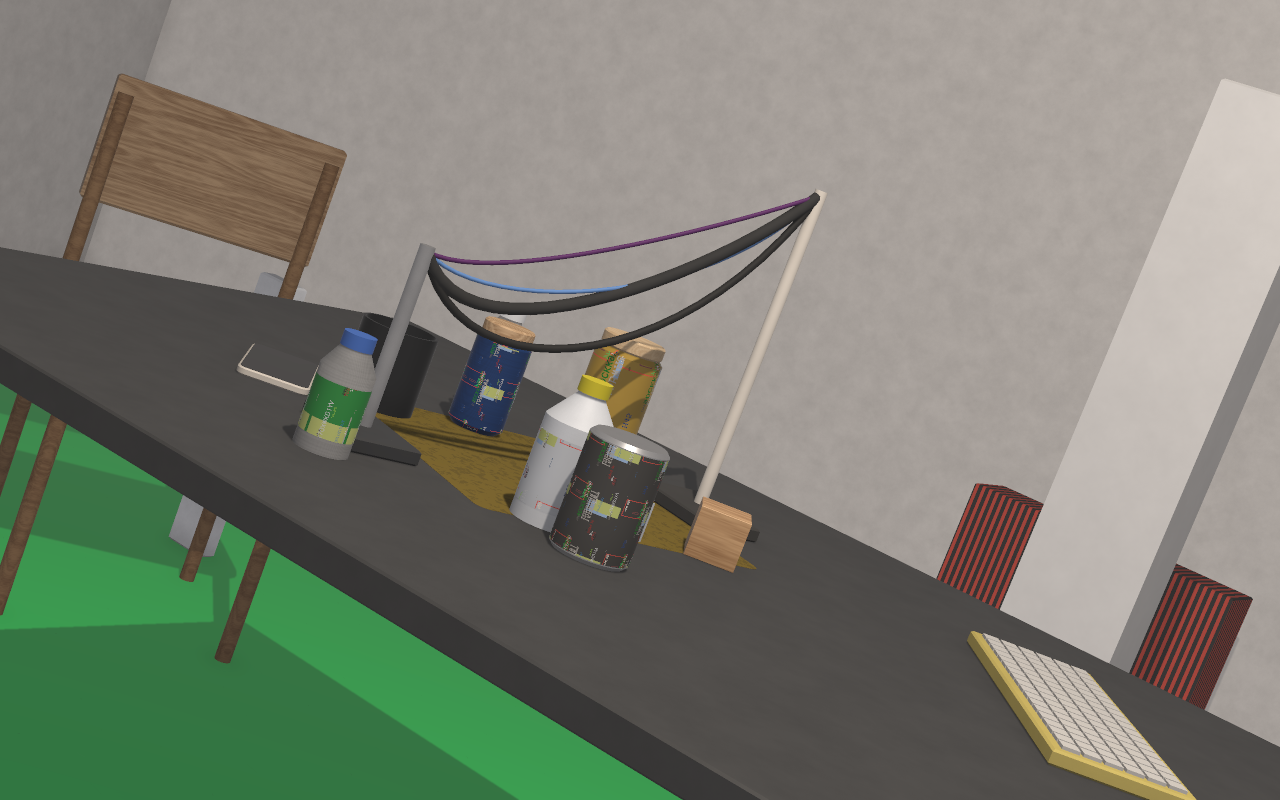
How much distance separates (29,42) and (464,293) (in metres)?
4.322

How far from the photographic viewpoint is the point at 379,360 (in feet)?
5.573

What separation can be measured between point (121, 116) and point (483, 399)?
148.8 centimetres

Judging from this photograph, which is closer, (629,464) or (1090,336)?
(629,464)

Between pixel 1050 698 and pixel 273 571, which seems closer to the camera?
pixel 1050 698

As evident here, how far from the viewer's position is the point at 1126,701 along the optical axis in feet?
6.100

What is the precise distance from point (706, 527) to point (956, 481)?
3583mm

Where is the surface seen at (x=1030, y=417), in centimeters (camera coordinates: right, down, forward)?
(109.4, 4.9, 516.1)

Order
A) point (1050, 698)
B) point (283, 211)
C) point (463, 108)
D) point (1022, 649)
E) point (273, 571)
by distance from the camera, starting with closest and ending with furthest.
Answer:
point (1050, 698) → point (1022, 649) → point (283, 211) → point (273, 571) → point (463, 108)

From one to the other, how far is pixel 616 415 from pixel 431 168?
155.85 inches

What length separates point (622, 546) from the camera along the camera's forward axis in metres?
1.574

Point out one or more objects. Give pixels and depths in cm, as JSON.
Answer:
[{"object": "cube", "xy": [718, 534], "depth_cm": 175.0}, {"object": "bottle", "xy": [559, 452], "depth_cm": 162.8}]

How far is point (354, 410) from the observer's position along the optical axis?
5.244ft

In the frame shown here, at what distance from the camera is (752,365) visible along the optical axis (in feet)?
6.336

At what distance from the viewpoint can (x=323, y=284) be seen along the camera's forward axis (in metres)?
5.919

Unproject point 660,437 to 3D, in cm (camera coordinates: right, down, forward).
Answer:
(6.2, 11.3, 553.4)

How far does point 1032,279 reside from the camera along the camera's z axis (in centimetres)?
515.7

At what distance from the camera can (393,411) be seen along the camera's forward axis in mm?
1875
